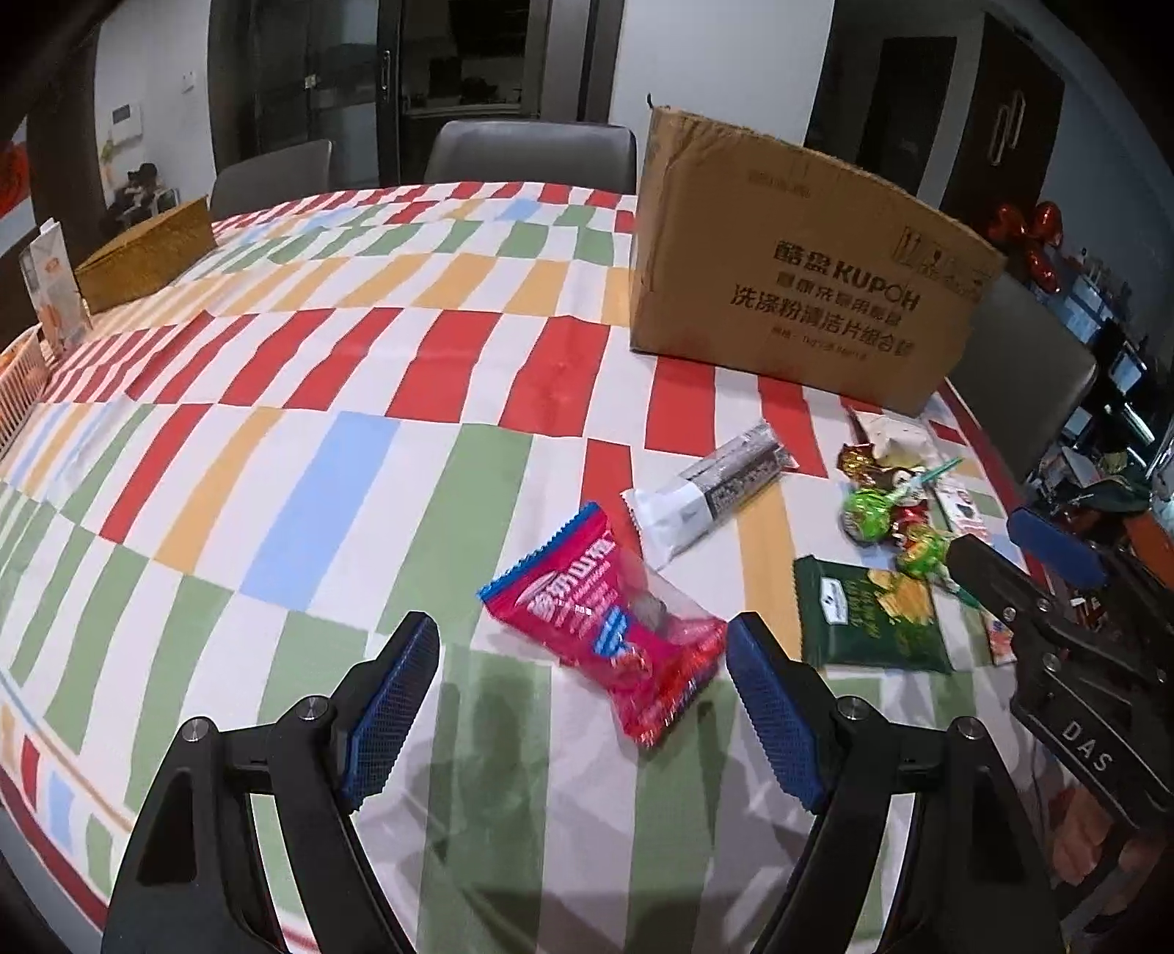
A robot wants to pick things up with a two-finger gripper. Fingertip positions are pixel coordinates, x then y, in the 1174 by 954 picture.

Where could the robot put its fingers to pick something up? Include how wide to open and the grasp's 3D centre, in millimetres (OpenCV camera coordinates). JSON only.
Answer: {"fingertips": [[683, 452], [755, 523]], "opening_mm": 49, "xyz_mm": [63, -6, 201]}

